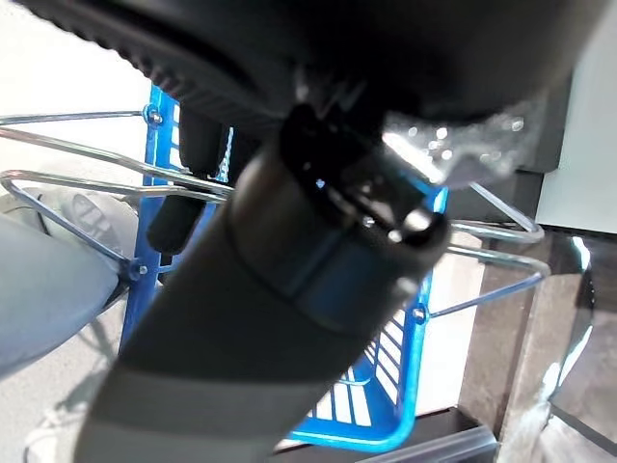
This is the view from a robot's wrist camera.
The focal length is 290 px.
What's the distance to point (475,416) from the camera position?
Approx. 82.2 centimeters.
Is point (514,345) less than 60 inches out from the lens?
Yes.
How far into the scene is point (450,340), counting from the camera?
Approx. 82.5 centimeters.
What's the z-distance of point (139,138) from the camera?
Approx. 48.6 centimeters.
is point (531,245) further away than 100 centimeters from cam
No.
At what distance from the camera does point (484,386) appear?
Approx. 80.4 centimeters.
